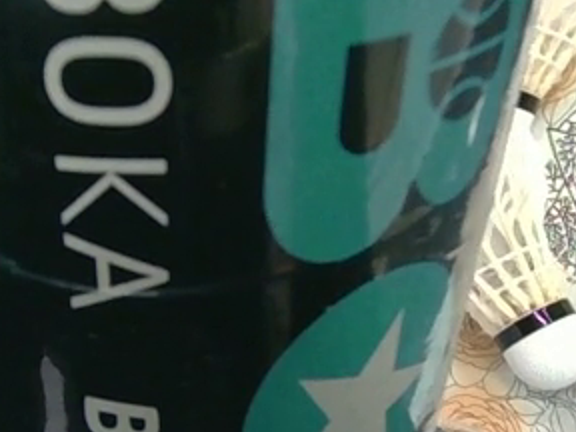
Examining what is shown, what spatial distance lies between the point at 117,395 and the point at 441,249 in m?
0.032

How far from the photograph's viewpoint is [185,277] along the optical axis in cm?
6.9

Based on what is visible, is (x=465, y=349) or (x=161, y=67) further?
(x=465, y=349)

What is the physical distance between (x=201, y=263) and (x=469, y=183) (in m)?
0.026

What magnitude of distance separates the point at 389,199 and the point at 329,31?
1.7 centimetres

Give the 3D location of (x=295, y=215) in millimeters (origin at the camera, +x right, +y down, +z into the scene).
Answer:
(0, 0, 69)

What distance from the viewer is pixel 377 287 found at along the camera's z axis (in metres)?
0.077

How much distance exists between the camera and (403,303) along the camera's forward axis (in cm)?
8.0

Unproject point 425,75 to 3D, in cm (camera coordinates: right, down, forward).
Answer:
(1.0, -1.0, 6.8)

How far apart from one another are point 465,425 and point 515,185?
8.3cm

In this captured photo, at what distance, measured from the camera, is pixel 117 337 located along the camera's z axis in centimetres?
7.2

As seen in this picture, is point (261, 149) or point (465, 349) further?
point (465, 349)

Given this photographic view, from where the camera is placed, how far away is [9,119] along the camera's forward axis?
0.203 feet

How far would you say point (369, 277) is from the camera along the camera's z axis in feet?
0.249

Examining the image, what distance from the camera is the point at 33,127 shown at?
62 mm

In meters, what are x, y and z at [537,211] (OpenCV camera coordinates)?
(0.079, -0.001, 0.288)

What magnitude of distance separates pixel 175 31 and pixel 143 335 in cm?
2.6

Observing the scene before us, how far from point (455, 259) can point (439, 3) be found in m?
0.027

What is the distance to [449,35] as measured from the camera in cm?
6.7

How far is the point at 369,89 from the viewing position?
2.59 inches
